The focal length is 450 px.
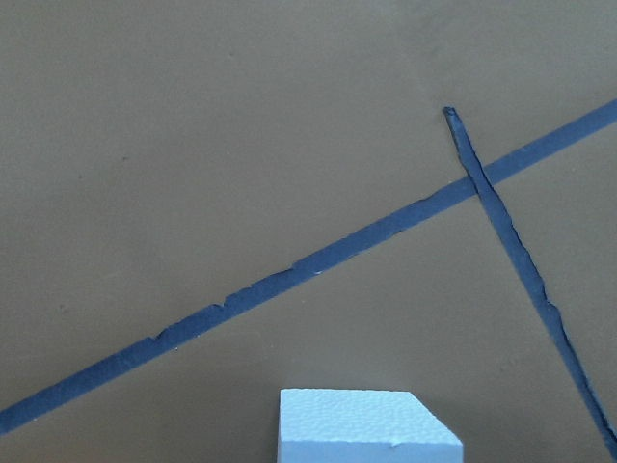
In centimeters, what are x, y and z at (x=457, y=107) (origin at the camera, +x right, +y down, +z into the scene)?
(7.0, -6.0, 21.2)

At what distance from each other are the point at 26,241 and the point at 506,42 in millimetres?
240

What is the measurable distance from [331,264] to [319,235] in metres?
0.014

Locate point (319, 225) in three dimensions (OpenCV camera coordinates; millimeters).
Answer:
(5, -4, 205)

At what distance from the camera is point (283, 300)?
0.202m

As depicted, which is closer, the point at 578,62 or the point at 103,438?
the point at 103,438

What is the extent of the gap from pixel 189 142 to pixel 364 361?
12.7 cm

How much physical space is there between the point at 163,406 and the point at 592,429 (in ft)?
0.645

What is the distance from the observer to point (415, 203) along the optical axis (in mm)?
208

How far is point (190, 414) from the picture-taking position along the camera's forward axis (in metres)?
0.197

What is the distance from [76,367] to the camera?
195 mm

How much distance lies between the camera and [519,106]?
21.4cm

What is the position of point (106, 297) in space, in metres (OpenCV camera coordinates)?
(-0.089, 0.028, 0.197)

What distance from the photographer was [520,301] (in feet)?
0.684

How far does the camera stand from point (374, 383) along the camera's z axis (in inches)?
7.95

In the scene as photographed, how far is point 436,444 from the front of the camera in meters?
0.142

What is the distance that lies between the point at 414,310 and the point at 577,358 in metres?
0.081

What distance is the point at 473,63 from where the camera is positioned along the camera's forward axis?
0.702 ft

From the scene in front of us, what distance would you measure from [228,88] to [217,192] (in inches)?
1.90
